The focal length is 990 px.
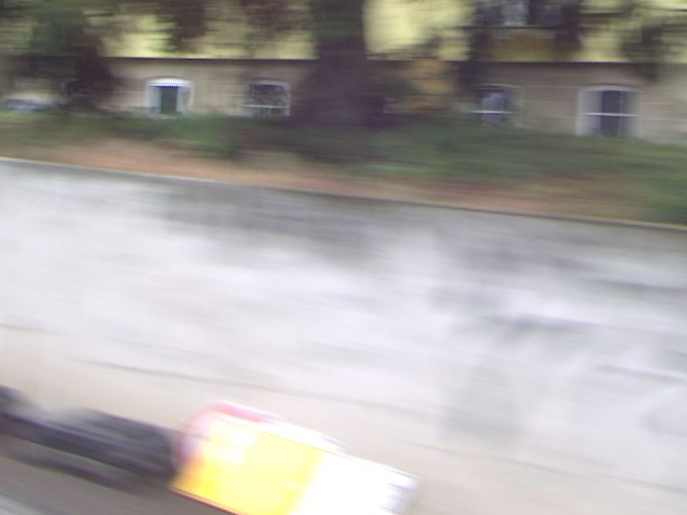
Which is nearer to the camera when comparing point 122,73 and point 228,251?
point 228,251

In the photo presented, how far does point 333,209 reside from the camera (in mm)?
4831

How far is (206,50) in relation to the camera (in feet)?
21.8

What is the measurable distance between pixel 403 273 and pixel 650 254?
1193 mm

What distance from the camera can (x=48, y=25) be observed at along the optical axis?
20.4ft

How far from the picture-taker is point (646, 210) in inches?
232

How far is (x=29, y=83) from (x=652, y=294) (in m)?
4.80

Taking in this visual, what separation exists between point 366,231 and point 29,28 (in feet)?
12.7

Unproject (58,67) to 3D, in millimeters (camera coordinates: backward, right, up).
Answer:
(-6499, -1783, 1157)

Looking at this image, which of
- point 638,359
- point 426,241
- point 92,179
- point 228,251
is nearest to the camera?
point 638,359

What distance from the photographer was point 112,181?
577 cm

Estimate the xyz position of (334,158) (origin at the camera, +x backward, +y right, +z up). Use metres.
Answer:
(-7.81, -0.06, 0.75)

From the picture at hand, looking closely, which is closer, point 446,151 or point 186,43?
point 186,43

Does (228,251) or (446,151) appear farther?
(446,151)

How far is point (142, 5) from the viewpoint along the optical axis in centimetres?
617

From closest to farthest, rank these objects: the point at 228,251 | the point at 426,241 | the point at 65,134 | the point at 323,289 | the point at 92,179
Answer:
the point at 426,241 → the point at 323,289 → the point at 228,251 → the point at 92,179 → the point at 65,134

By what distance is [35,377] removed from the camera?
608 centimetres

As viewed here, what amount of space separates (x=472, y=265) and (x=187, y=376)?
1798 millimetres

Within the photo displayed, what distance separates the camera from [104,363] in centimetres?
574

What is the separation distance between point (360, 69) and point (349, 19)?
3.51 m

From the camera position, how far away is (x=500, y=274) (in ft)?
13.9

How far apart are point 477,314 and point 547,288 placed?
1.16 ft

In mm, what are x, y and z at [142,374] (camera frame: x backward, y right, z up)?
(-5548, -1081, -616)
